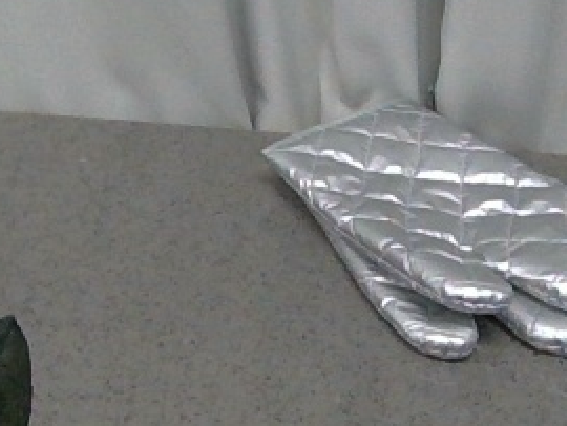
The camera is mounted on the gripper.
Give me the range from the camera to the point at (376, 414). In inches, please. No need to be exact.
18 in
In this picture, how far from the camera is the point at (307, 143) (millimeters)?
610 mm
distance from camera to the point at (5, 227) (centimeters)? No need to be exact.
59 cm
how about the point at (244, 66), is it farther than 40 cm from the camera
yep
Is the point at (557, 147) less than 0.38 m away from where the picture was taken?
nope
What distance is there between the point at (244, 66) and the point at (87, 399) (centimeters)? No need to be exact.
33 cm
